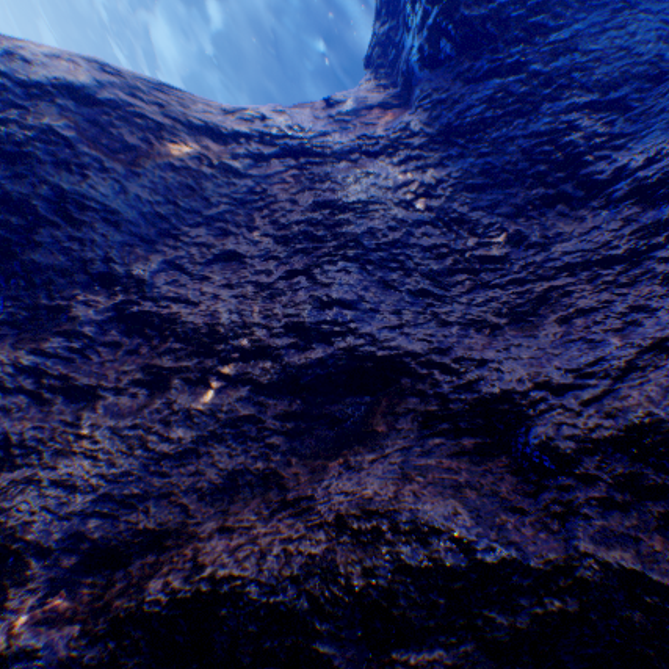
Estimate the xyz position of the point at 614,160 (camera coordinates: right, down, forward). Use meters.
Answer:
(1.51, -0.94, 2.64)

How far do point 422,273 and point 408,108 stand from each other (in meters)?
1.79

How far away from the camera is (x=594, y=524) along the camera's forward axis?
1519mm

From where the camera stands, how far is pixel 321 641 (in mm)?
1597

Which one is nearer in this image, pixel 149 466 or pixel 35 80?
pixel 149 466

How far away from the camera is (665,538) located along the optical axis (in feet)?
4.75

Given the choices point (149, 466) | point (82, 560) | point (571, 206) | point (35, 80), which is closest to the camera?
point (82, 560)

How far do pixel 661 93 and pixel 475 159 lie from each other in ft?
3.36

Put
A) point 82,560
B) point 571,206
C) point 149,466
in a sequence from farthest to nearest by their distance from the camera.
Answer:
point 571,206, point 149,466, point 82,560

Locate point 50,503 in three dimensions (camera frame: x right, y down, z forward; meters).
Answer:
(-1.14, 0.67, 2.08)

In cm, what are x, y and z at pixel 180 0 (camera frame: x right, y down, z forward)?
(-520, -1132, 1612)

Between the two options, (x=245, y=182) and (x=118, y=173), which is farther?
(x=245, y=182)

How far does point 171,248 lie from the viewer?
305 cm

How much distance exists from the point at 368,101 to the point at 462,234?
6.37 feet

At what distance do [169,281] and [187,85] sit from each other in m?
19.7

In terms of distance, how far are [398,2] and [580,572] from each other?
15.2 ft

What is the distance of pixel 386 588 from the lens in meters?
1.64

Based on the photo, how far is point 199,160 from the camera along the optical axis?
132 inches

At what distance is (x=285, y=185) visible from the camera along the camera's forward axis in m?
3.33

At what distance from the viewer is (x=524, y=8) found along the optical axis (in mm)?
3160

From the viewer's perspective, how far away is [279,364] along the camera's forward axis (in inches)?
96.4

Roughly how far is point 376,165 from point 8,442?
8.49ft

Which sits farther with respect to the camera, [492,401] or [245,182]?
[245,182]
